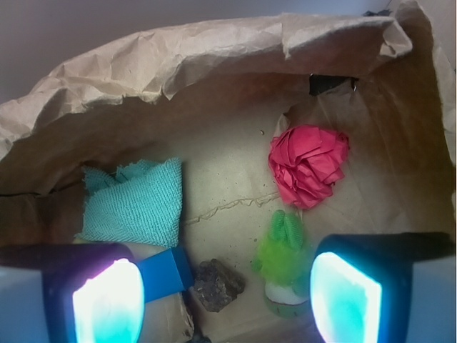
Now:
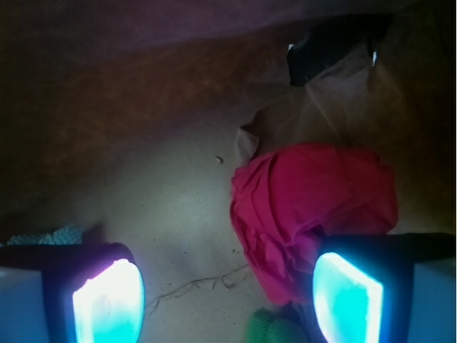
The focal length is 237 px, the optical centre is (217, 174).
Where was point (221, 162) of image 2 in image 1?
[263, 134]
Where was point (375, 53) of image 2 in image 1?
[355, 85]
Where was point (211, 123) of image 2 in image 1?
[260, 110]
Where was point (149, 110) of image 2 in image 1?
[228, 98]
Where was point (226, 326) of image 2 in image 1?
[255, 226]
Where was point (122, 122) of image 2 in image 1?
[212, 102]
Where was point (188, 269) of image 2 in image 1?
[236, 192]
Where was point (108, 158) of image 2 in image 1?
[197, 123]
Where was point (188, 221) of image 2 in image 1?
[239, 165]
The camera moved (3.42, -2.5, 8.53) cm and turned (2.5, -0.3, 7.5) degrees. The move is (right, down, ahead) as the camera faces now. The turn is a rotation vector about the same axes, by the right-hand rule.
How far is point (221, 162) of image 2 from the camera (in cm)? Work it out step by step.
Same point in image 1: (263, 134)
Lens distortion: small
Without the rotation = (263, 134) rotated by (-2.5, 0.3, -7.5) degrees = (259, 139)
Shift in x = 259 − 221 = 38 px
Pixels from centre = 259 − 217 = 42 px
Depth = (focal length × move right − pixels from centre × move ahead) / shift = (237 × 3.42 − 42 × 8.53) / 38 = (810.54 − 358.26) / 38 = 452.28 / 38 = 11.9 cm
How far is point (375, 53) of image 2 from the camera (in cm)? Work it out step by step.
Same point in image 1: (355, 85)
Lens distortion: too large to triangulate
Estimated depth ≈ 8.1 cm
